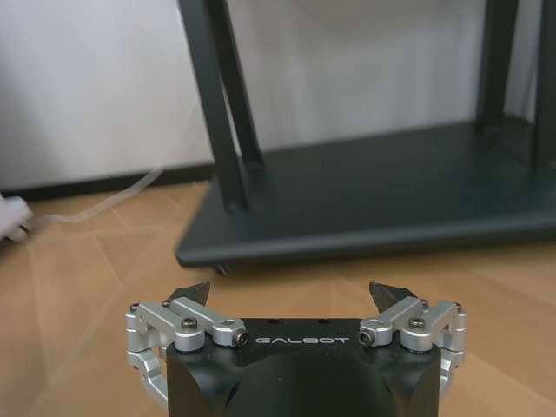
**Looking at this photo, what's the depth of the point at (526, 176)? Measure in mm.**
The camera is 538 mm from the point at (526, 176).

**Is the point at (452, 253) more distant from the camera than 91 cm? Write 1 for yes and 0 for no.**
0

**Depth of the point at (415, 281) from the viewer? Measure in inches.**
The depth is 20.2 in.

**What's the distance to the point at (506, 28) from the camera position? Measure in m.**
0.618 m from the camera.

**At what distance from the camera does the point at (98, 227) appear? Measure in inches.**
It's about 35.1 in away.

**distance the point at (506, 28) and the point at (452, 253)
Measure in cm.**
The distance is about 43.2 cm.

